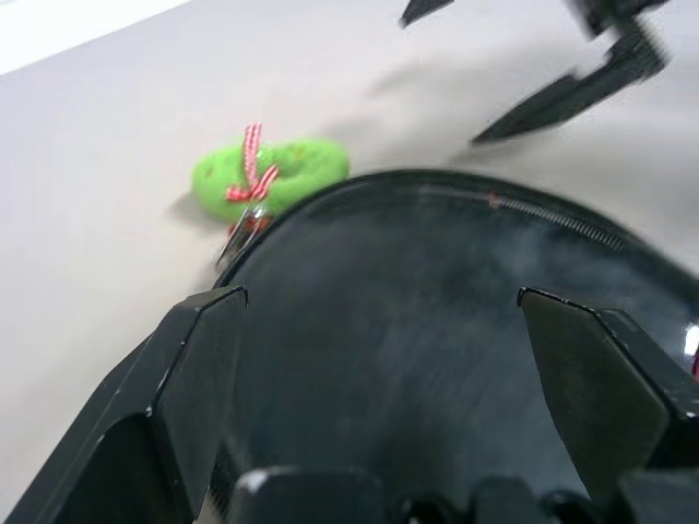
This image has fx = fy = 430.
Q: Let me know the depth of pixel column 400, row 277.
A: 0.181 m
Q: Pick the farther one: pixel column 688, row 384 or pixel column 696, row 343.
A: Pixel column 696, row 343
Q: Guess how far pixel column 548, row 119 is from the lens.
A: 0.201 m
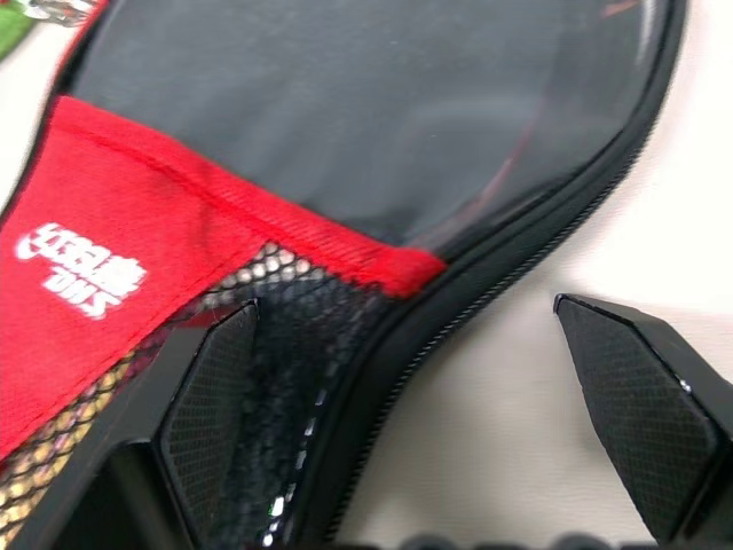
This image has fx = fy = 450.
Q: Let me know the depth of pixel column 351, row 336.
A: 0.091 m
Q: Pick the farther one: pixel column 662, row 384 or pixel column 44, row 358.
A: Pixel column 44, row 358
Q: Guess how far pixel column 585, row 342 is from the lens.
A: 0.089 m
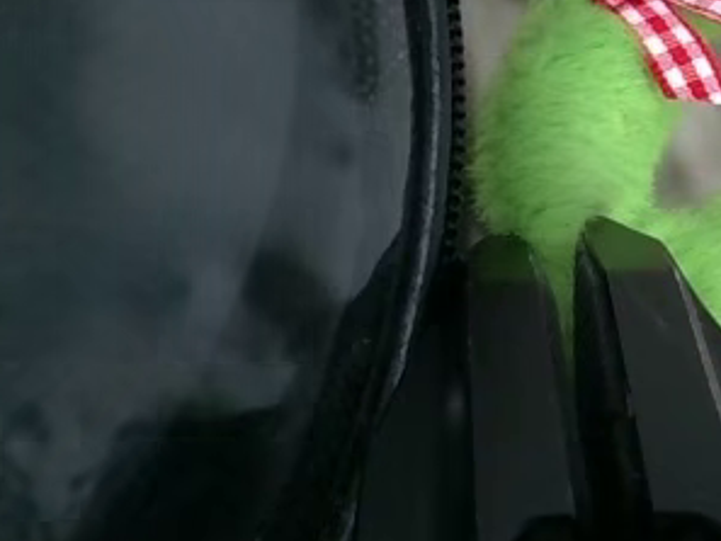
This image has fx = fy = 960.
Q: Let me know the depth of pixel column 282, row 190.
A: 0.095 m
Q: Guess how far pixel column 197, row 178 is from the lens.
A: 0.096 m
